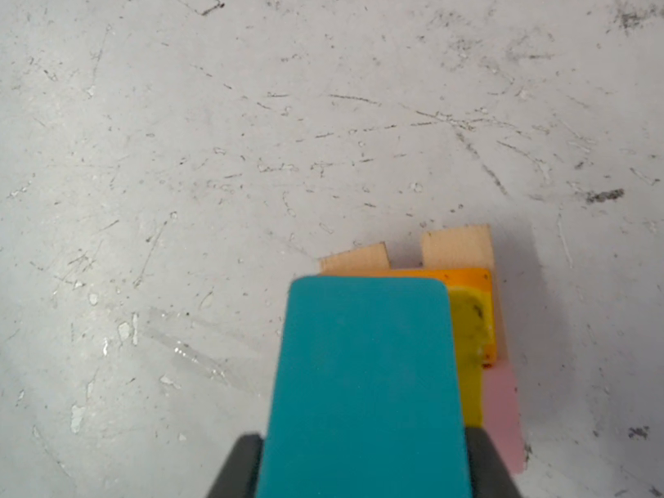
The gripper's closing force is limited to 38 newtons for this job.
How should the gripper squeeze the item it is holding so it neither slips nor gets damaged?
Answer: Firmly but gently
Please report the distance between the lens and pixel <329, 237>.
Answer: 231 mm.
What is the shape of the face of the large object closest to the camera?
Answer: Roughly rectangular, with rounded corners
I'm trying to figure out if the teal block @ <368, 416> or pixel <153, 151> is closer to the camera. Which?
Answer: The teal block @ <368, 416>.
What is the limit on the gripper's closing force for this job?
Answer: The gripper's closing force is limited to 38 newtons.
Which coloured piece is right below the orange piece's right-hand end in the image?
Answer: The pink piece
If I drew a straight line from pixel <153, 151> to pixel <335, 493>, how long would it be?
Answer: 188 mm.
